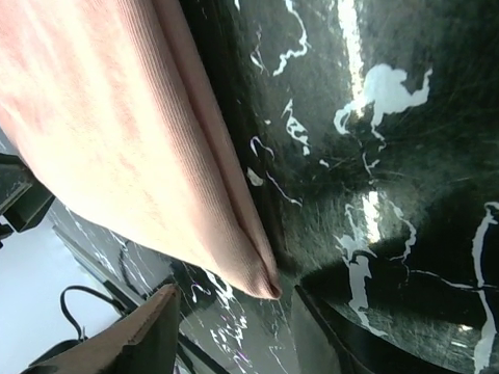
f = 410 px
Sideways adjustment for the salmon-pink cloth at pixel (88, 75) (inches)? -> Something like 1.6 inches to the left.
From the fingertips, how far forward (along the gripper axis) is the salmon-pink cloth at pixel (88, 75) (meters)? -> Approximately 0.030 meters.
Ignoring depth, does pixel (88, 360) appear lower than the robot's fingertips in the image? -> Yes.
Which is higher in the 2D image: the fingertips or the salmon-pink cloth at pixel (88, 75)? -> The salmon-pink cloth at pixel (88, 75) is higher in the 2D image.
